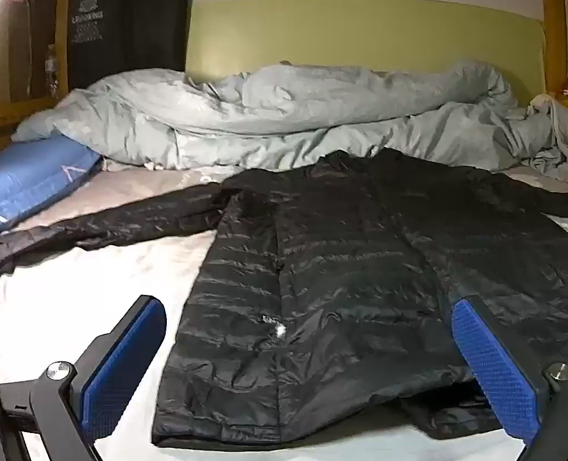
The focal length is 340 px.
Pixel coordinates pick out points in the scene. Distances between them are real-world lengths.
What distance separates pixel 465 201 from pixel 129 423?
614mm

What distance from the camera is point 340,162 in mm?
765

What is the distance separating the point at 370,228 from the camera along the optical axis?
20.38 inches

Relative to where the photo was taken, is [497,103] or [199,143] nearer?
[199,143]

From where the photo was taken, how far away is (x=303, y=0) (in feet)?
3.307

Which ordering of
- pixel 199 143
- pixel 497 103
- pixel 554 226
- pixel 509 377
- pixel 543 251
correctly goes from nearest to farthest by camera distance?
pixel 509 377 < pixel 543 251 < pixel 554 226 < pixel 199 143 < pixel 497 103

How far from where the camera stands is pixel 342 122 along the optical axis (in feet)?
2.703

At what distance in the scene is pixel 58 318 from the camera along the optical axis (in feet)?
1.107

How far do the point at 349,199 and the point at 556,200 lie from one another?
42.8cm

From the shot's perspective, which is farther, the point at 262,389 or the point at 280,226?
the point at 280,226

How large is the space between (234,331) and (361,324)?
0.350 feet

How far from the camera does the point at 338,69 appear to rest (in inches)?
34.81

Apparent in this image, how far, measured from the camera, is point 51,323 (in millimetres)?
329

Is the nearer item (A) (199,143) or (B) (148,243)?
(B) (148,243)

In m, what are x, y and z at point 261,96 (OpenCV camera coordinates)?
(-0.061, -0.348, 0.851)

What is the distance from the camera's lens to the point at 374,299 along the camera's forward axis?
305 millimetres

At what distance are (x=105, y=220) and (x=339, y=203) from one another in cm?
41.7

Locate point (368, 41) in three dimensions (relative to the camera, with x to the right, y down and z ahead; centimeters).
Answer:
(29.3, -66.7, 105.7)

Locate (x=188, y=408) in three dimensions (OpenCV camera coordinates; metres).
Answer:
(-0.070, 0.130, 0.218)

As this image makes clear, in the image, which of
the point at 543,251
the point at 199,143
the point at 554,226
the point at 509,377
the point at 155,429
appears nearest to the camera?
the point at 509,377

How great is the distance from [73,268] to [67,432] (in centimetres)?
47.4

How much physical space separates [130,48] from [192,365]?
1192 mm

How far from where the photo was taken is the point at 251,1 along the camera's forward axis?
1016 millimetres
